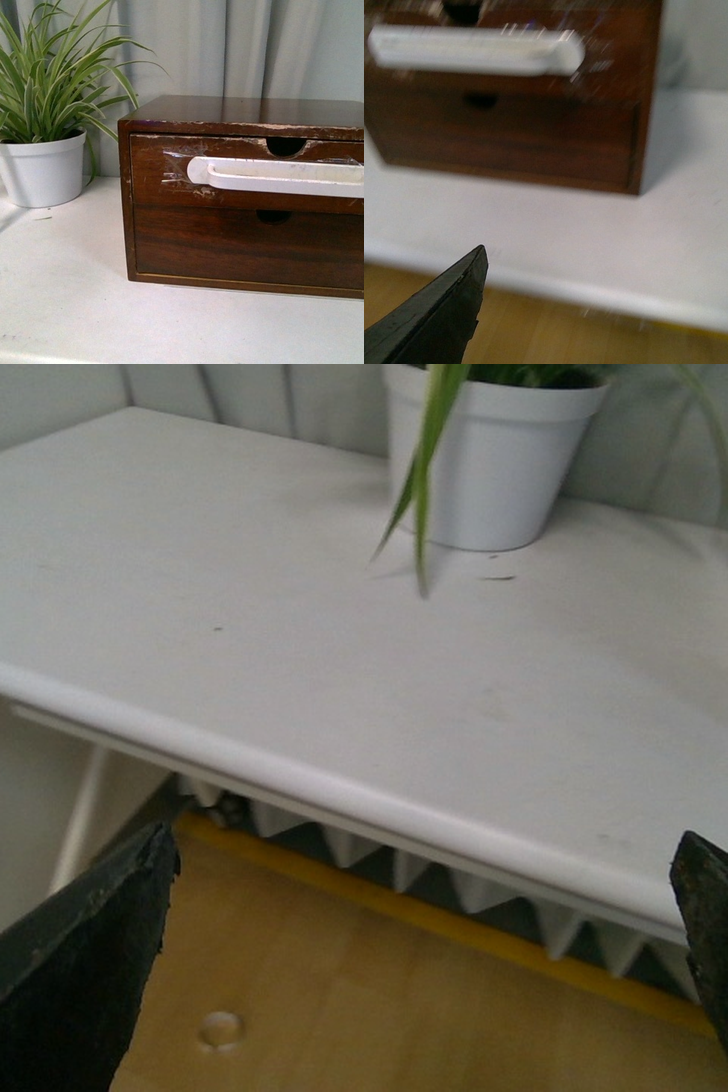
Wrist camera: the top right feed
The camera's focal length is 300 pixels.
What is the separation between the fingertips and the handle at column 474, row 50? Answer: 21.6 cm
